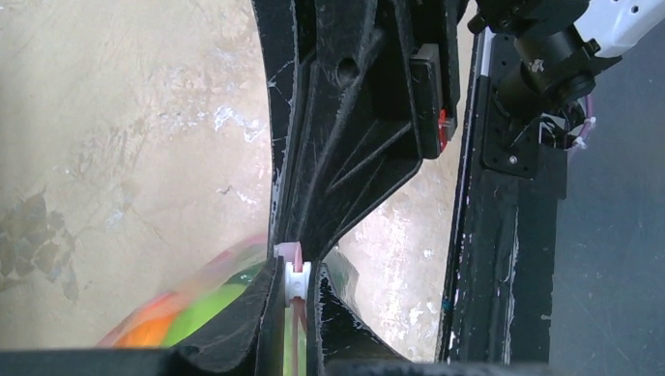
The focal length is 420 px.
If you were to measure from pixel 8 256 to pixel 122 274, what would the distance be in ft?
0.356

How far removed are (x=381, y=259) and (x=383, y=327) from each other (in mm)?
71

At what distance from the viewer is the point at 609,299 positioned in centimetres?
48.4

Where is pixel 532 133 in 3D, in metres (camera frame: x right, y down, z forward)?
(0.249, -0.067, 0.528)

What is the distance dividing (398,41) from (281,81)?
4.4 cm

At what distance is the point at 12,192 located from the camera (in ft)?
1.335

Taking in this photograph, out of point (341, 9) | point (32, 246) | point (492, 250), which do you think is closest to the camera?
point (341, 9)

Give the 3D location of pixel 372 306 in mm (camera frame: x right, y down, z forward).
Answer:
(42, 126, 439)

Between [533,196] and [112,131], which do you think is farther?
[533,196]

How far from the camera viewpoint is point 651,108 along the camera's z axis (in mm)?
582

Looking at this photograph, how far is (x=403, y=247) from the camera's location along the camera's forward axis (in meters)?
0.465

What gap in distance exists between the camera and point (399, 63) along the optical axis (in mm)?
153

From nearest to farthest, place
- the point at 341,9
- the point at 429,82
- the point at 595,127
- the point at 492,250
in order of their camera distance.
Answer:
the point at 341,9 < the point at 429,82 < the point at 492,250 < the point at 595,127

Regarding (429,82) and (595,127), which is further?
(595,127)

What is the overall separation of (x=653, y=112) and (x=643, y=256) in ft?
0.686

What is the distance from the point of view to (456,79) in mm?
176

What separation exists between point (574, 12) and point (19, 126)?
1.661ft

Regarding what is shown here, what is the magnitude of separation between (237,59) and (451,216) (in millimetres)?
314

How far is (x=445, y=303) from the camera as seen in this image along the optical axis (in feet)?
1.489

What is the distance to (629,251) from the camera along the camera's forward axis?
0.508 m

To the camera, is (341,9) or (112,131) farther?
(112,131)

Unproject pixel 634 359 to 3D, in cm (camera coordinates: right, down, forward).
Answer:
(33.8, 19.2, 46.7)

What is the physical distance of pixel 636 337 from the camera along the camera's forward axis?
47.5 cm
